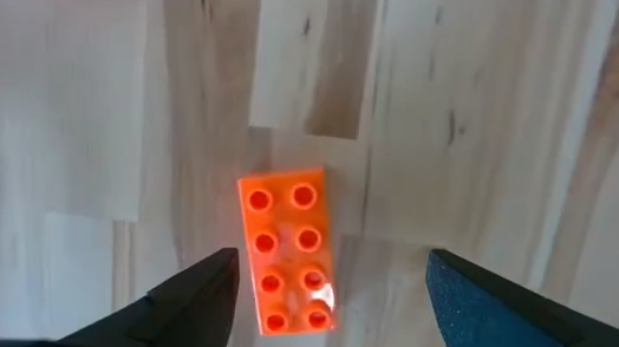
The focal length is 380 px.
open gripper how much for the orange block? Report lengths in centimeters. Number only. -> 3.1
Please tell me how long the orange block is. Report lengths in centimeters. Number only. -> 6.4
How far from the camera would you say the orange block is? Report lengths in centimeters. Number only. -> 13.9
